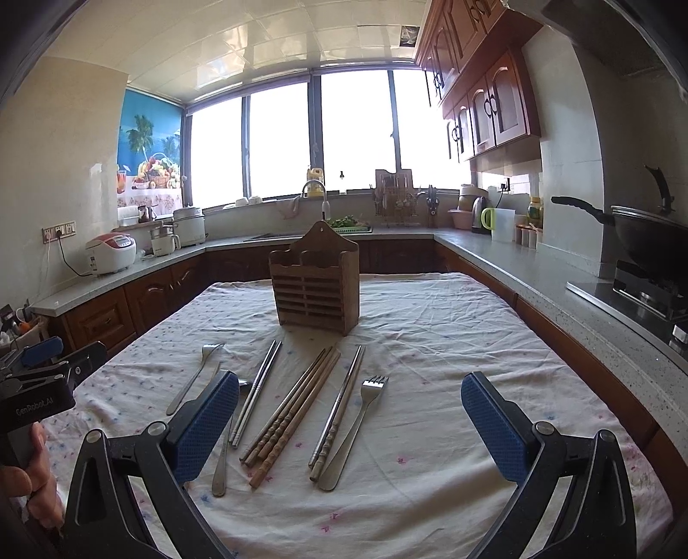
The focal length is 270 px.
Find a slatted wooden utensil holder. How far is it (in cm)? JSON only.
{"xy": [316, 282], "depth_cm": 43.1}
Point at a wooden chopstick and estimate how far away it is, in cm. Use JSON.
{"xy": [259, 476], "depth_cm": 17.9}
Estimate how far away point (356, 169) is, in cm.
199.3
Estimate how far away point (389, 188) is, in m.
1.68
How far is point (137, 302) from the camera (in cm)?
96.6
